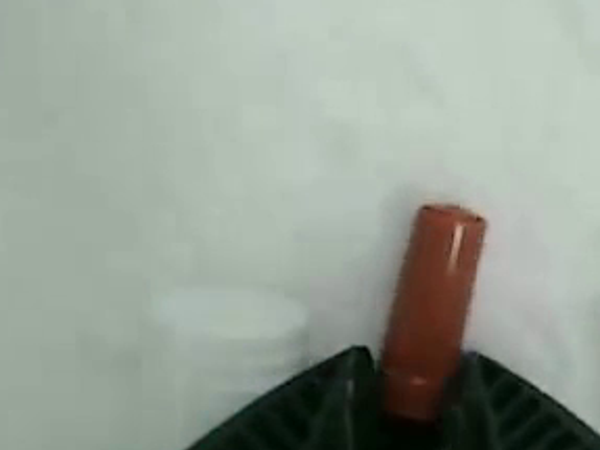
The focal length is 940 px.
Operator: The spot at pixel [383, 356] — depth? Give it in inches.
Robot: around 5.3 in
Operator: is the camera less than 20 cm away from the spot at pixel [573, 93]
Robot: yes
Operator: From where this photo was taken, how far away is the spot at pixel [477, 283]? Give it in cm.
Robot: around 13.3 cm
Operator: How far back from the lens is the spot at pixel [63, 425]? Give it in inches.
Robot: around 6.0 in
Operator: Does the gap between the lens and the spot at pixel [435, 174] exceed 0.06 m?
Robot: yes
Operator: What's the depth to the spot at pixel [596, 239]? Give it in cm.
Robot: around 12.7 cm
